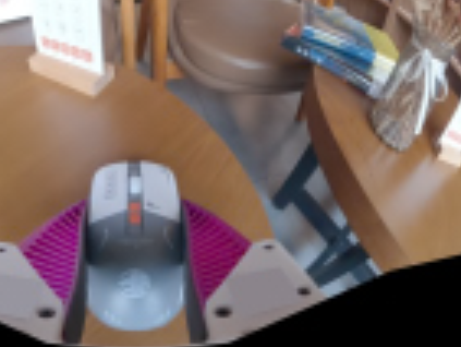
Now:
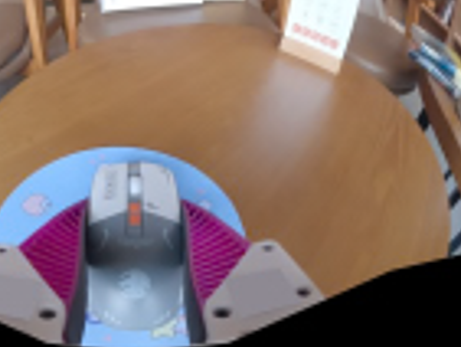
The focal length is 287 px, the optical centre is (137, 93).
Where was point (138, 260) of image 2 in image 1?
moved
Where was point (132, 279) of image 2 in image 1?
moved
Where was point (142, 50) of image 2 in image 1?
out of view
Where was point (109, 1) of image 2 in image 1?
out of view
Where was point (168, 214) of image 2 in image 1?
moved
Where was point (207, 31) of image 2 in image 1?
out of view
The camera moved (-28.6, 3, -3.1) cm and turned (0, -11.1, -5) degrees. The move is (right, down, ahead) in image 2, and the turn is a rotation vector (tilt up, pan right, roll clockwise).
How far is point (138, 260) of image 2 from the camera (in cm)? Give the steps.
In image 1: it moved, so can't triangulate
Estimated depth ≈ 11.6 cm
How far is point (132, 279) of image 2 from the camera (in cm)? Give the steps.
In image 1: it moved, so can't triangulate
Estimated depth ≈ 11.6 cm
